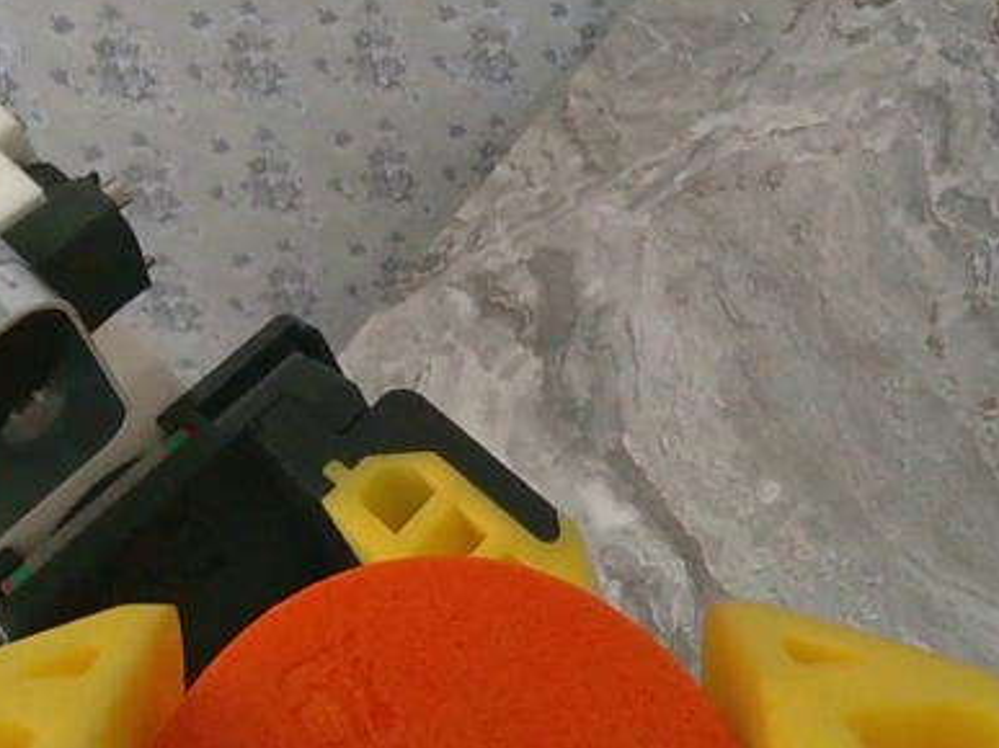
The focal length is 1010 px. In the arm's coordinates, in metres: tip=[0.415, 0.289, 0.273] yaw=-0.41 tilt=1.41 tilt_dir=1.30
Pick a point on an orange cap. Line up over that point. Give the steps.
Orange cap: at (440, 741)
Going straight down, the gripper lands at: (440, 655)
Offset right in the image ≈ 0.003 m
Offset up in the image ≈ -0.010 m
Image right, in the arm's axes = (cos(yaw), sin(yaw)) = (cos(-0.41), sin(-0.41)) = (0.917, -0.399)
Image up, in the arm's axes = (-sin(yaw), cos(yaw)) = (0.399, 0.917)
Move = offset right * image right + offset up * image up = 0.003 * (0.917, -0.399) + (-0.010) * (0.399, 0.917) = (-0.001, -0.010) m
New position = tip + move = (0.415, 0.289) + (-0.001, -0.010) = (0.414, 0.279) m
Length of the move = sqrt((-0.001)^2 + (-0.010)^2) = 0.010 m
Lined up to begin with (within 0.02 m)? 0.010 < 0.02, so yes
